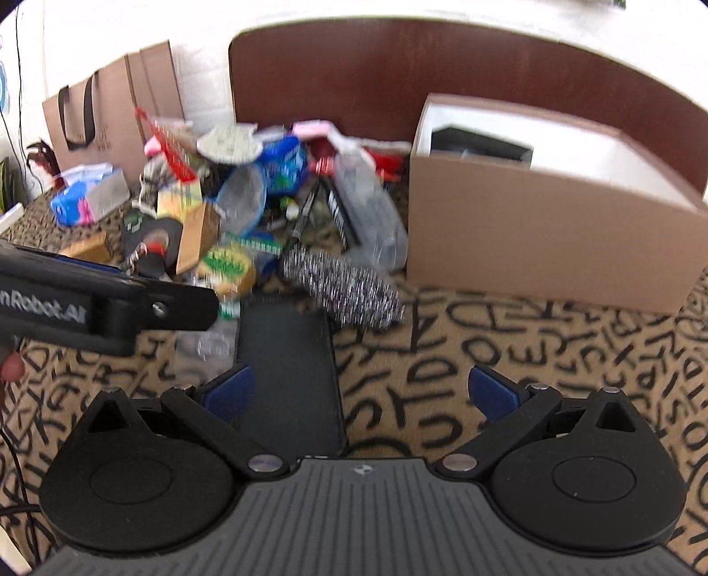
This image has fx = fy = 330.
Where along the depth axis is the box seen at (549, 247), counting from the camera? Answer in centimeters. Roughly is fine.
Around 23 centimeters
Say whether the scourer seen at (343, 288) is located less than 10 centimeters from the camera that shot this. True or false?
False
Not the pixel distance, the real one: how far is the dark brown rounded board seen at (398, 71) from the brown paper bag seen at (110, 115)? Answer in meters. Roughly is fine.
Around 0.48 meters
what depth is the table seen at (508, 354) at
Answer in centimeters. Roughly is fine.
Around 22 centimeters
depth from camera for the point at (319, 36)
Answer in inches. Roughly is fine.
Around 15 inches
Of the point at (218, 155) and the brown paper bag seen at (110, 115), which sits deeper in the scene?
The brown paper bag seen at (110, 115)
